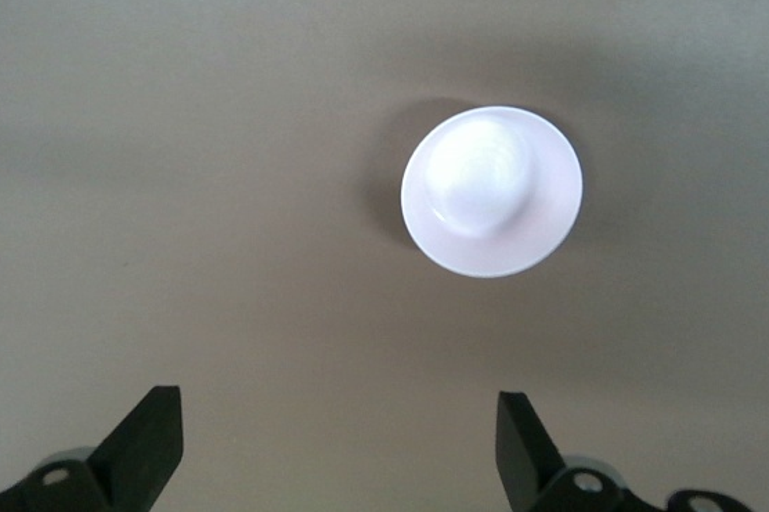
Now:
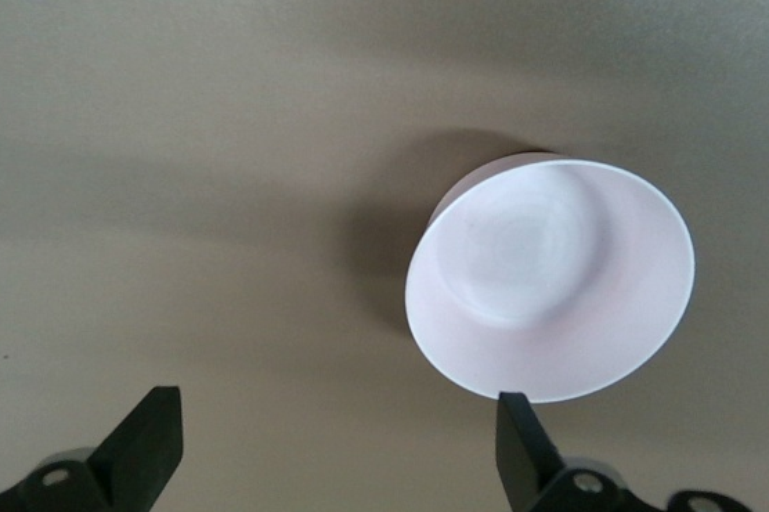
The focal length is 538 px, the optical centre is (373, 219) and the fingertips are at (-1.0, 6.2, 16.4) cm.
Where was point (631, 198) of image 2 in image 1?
[545, 140]
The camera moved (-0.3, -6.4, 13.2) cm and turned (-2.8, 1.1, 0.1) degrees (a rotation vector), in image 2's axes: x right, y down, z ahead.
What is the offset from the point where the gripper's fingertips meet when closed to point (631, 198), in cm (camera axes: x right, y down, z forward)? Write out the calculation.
Same point in image 1: (545, 140)
Lens distortion: small
Without the rotation = (545, 140) rotated by (2.8, -1.1, -0.1) degrees = (535, 113)
Disparity in x = 535 - 631 = -96 px
Pixels from centre = 535 - 373 = 162 px
Depth = (focal length · move right - pixels from centre · move ahead) / disparity = (538 · (-0.3) - 162 · 13.2) / (-96) = (-161.4 - 2138.4) / (-96) = -2299.8 / (-96) = 24.0 cm
Right of the camera = (x - centre x) · depth / focal length = (631 - 373) · 24.0 / 538 = 11.5 cm
Down from the camera = (y - centre y) · depth / focal length = (198 - 219) · 24.0 / 538 = -0.9 cm
Offset = (right, down, depth) - fingertips = (11.5, -0.9, 24.0) - (-1.0, 6.2, 16.4) = (12.5, -7.1, 7.6) cm
Would closing now pinch that exact spot? no
